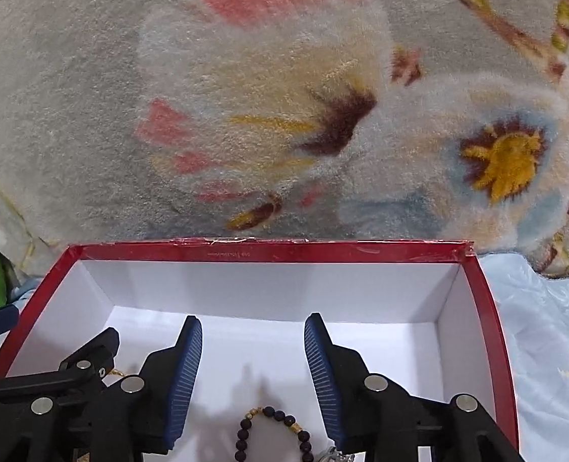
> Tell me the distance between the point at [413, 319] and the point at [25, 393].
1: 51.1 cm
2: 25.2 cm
2: 25.2 cm
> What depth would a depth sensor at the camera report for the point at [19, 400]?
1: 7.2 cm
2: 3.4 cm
1: 7.2 cm
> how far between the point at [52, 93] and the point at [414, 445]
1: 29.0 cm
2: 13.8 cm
1: 29.0 cm
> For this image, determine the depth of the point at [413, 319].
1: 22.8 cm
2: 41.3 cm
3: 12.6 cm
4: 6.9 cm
1: 22.8 cm
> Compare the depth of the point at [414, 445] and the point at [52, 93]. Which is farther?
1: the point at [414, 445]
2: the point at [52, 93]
2: the point at [52, 93]
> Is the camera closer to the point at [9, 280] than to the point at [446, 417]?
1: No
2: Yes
1: No
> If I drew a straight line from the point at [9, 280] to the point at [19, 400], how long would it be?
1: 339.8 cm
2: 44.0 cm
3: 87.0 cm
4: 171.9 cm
2: 44.0 cm
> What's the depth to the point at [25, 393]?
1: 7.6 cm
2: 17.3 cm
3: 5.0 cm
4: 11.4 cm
1: 7.6 cm
